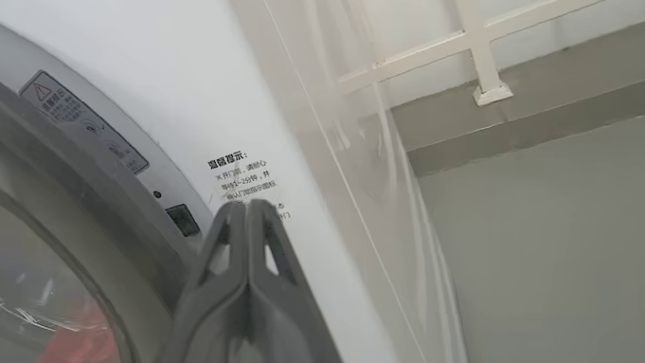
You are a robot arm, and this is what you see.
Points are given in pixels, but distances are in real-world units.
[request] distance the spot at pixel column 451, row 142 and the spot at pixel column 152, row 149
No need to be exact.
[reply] around 797 mm
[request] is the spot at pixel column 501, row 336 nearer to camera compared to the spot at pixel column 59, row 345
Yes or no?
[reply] no
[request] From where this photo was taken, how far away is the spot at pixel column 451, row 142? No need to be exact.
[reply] around 967 mm
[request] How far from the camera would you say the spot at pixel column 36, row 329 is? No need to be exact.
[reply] around 434 mm
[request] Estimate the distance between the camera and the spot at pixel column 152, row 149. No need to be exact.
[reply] around 249 mm
